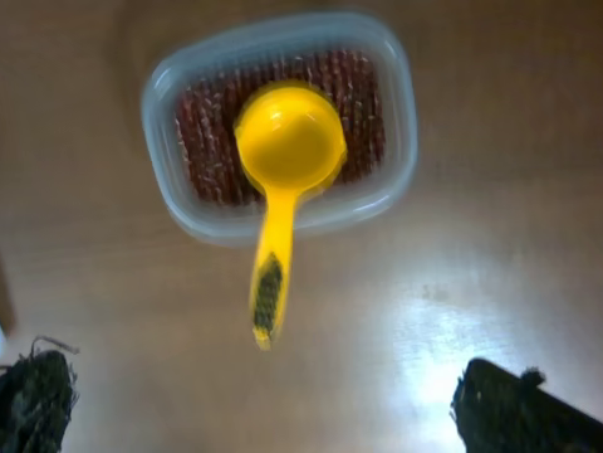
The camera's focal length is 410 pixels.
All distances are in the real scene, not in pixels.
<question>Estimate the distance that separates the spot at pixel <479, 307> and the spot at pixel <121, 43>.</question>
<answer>Approximately 14.1 inches.</answer>
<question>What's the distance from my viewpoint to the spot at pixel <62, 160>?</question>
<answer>Approximately 12.1 inches.</answer>
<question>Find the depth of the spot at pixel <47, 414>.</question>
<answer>Approximately 3.2 inches.</answer>
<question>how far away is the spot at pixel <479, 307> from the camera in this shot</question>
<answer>Approximately 14.2 inches.</answer>
